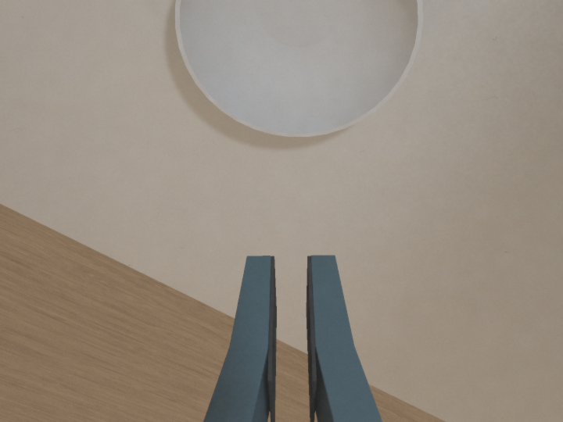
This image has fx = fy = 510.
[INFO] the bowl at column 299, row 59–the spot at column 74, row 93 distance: 18.5 cm.
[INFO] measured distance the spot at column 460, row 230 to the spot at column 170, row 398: 205.6 cm.
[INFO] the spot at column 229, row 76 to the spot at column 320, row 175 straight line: 13.6 cm.
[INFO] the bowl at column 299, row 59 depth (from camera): 37.9 cm.
